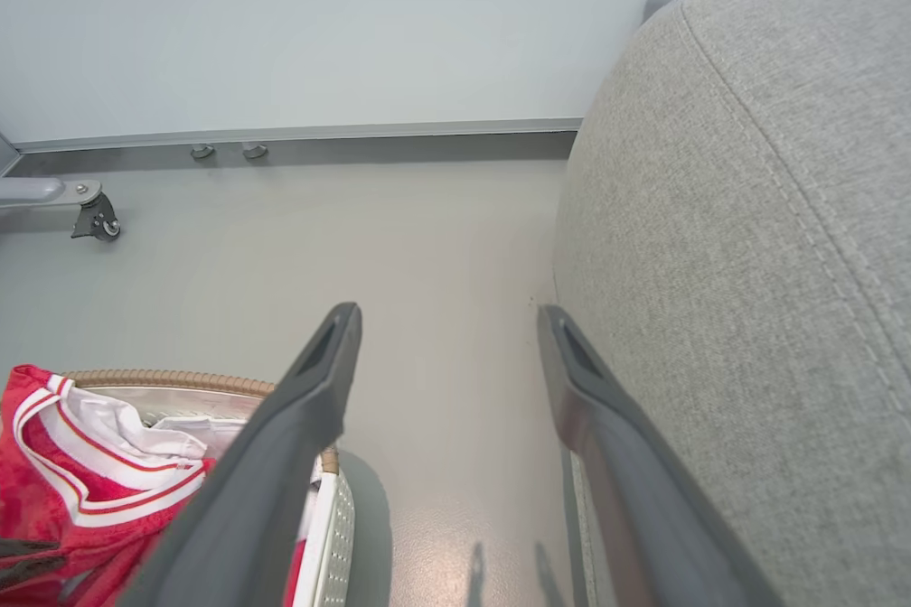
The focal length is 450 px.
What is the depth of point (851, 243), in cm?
12.3
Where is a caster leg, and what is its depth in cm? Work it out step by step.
Pixel: (97, 224)
Edges: (95, 237), (100, 193)
Size in the image = sqrt((100 - 95)^2 + (237 - 193)^2) = 44 px
Actual size ≈ 6.1 cm
Depth = focal length * actual size / size in the image = 450 * 6.1 / 44 = 62.4 cm
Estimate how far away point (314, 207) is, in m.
0.63
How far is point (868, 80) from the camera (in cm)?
14.5
